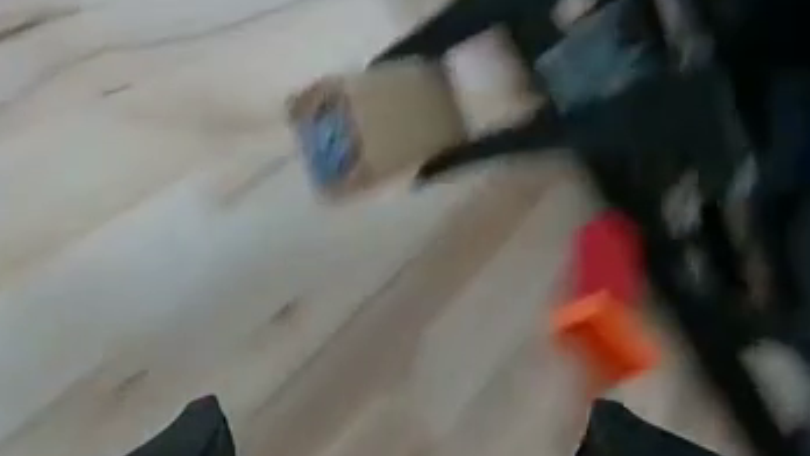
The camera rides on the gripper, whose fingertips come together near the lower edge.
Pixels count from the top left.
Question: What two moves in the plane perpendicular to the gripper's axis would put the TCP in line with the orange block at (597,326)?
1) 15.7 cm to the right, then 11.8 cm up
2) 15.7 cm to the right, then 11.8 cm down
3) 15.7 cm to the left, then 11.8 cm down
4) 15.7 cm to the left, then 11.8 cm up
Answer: 2

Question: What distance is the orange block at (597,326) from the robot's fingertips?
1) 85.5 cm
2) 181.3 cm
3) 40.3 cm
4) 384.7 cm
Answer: 3

